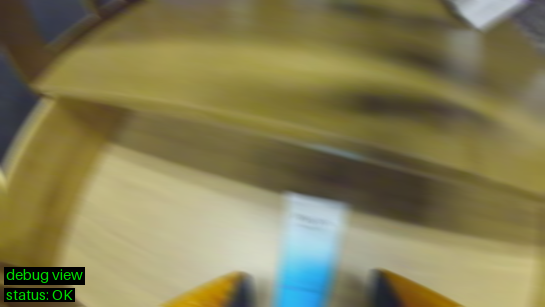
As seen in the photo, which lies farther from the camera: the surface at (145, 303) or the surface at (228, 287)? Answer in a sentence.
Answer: Checking the surface at (145, 303) against the surface at (228, 287), the farther from the camera turns out to be the surface at (145, 303).
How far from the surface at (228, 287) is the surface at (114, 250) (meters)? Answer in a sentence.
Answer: The straight-line distance between the surface at (114, 250) and the surface at (228, 287) is 0.144 metres.
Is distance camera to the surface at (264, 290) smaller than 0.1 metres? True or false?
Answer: False
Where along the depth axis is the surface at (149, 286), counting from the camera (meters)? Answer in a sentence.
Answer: The z-distance from the camera to the surface at (149, 286) is 0.174 metres.
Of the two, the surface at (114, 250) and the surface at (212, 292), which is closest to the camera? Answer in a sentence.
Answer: Comparing the surface at (114, 250) with the surface at (212, 292), the nearer to the camera is the surface at (212, 292).
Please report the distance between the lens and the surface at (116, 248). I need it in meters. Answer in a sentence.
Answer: The distance between the lens and the surface at (116, 248) is 0.192 metres.
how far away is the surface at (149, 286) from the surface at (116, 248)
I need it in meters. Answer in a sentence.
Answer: A string stretched from the surface at (116, 248) to the surface at (149, 286) would measure 0.050 metres.
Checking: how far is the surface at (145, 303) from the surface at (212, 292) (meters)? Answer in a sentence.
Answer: The surface at (145, 303) and the surface at (212, 292) sit about 0.113 metres from each other.
